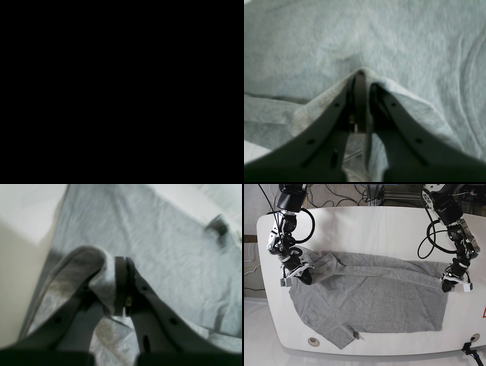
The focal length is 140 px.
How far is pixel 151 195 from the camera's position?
0.327 m

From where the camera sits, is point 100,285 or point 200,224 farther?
point 200,224

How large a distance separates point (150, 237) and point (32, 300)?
23.2 centimetres

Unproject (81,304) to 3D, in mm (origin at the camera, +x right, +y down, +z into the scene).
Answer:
(-22, 16, 75)

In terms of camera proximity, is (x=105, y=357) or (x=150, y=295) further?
(x=105, y=357)

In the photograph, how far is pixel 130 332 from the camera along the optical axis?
0.198 metres

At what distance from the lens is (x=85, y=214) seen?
22.2cm

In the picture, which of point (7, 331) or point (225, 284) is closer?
point (7, 331)

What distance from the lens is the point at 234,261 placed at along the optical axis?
1.448ft

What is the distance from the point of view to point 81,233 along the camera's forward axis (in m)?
0.208

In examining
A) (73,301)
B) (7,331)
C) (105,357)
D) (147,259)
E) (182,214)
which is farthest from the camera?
(182,214)

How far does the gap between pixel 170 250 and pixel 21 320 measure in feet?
0.929

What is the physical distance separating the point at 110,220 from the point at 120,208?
41 millimetres

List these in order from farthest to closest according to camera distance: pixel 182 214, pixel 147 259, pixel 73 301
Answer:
1. pixel 182 214
2. pixel 147 259
3. pixel 73 301

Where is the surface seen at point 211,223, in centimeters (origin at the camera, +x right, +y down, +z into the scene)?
(28.2, -16.2, 43.8)

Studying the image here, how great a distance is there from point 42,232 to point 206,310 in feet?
1.119

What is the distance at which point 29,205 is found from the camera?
0.183 m

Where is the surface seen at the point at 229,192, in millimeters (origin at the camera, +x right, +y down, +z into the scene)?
(434, -332, 560)

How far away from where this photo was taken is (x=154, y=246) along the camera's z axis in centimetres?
27.9

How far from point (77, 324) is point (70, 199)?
0.711ft

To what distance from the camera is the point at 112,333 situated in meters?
0.188

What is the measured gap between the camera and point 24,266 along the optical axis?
0.159 meters

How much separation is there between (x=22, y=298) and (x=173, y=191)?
437mm
